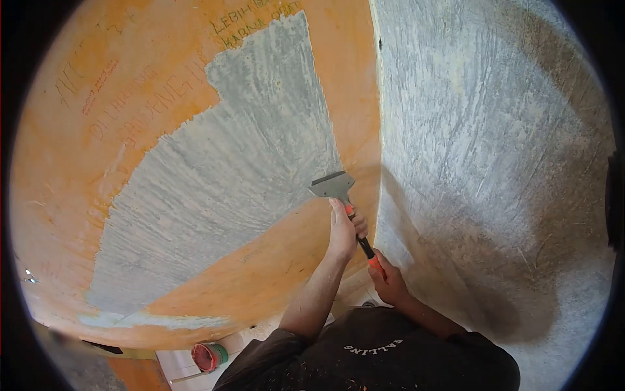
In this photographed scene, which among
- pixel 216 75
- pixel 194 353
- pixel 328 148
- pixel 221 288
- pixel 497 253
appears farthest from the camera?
pixel 194 353

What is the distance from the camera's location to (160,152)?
189 millimetres

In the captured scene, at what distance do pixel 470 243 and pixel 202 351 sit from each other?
1919 millimetres

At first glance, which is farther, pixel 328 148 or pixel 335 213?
pixel 335 213

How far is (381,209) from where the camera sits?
64.2 cm

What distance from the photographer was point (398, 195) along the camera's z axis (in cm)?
46.7

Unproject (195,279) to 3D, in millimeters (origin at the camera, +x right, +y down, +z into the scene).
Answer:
(-327, 208, 440)

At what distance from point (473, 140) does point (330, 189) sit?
10.79 inches

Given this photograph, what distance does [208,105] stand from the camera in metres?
0.19

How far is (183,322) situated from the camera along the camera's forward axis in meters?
0.66

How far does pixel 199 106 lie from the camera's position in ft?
0.60

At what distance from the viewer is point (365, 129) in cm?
34.8

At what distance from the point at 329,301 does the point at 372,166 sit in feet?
1.04

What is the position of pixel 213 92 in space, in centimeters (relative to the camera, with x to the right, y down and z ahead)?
(-11.5, -12.2, 17.8)

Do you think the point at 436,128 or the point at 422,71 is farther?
the point at 436,128

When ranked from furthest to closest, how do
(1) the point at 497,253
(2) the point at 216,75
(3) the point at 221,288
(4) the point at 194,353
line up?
(4) the point at 194,353 → (3) the point at 221,288 → (1) the point at 497,253 → (2) the point at 216,75

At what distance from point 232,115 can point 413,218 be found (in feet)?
1.45

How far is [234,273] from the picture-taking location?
1.705 ft

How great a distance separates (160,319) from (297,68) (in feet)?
3.06

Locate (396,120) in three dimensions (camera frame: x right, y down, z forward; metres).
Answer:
(0.138, -0.139, 0.305)

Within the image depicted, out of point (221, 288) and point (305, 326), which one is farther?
point (221, 288)

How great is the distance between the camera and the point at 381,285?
0.41 meters

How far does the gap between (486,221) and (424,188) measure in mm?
149
